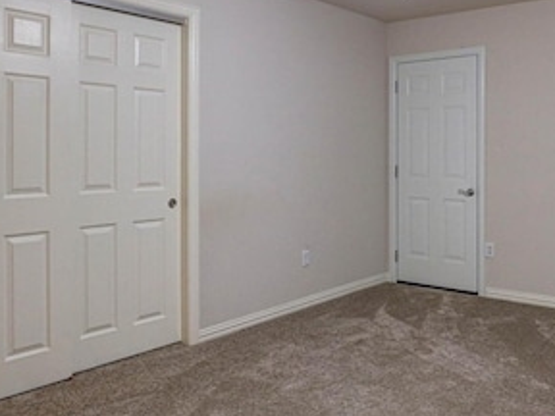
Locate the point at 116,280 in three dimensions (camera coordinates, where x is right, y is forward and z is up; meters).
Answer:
(-0.89, 3.68, -0.39)

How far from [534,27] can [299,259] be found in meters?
2.56

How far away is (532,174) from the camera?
4599mm

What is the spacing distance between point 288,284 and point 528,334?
5.61 ft

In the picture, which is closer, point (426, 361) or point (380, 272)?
point (426, 361)

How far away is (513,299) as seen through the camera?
4.76 metres

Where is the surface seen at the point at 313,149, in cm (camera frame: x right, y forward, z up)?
(29, 472, 46)

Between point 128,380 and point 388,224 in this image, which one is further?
point 388,224

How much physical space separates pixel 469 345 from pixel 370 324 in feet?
2.42

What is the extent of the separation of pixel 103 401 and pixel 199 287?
0.97 meters

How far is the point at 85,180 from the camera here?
11.4 ft

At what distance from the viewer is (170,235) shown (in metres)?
3.91

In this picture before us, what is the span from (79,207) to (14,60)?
0.83 m

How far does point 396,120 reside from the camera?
5.38 meters

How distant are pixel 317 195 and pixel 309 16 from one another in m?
1.39

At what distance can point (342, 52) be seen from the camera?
4907 millimetres

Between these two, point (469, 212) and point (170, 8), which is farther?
point (469, 212)

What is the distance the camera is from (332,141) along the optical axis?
4.89 meters

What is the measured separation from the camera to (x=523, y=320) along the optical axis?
4223 mm

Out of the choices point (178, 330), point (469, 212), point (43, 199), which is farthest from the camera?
point (469, 212)

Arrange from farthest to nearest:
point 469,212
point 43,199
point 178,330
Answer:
1. point 469,212
2. point 178,330
3. point 43,199

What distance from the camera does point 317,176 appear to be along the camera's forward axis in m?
4.78

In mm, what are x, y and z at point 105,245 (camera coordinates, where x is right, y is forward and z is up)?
(-942, 3606, -193)
